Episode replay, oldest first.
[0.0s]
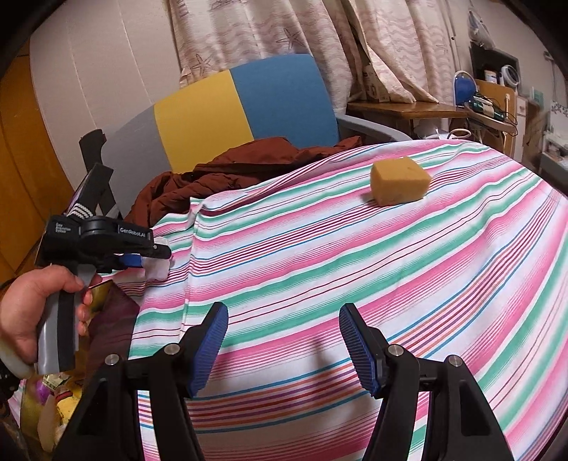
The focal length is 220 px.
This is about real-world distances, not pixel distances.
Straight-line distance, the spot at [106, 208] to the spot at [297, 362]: 129.0 centimeters.
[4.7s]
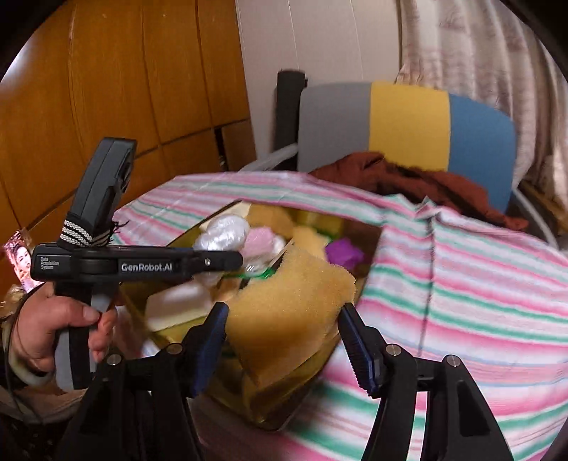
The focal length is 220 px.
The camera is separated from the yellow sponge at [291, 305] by 11.6 centimeters.
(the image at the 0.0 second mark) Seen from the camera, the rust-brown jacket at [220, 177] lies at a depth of 49.7 centimeters.
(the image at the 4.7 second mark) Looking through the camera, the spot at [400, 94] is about 68.4 centimeters away.
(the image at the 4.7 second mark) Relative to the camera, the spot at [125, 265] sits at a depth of 10.4 centimeters.
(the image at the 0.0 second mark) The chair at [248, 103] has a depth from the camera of 74.2 centimeters.
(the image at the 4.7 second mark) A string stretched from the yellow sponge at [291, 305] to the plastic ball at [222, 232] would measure 11.3 centimeters.
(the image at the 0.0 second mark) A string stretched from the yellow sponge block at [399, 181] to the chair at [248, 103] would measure 77.1 centimeters.
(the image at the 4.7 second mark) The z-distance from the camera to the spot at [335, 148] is 95.3 centimeters.
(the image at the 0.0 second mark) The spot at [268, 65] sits 69.0 centimeters from the camera.
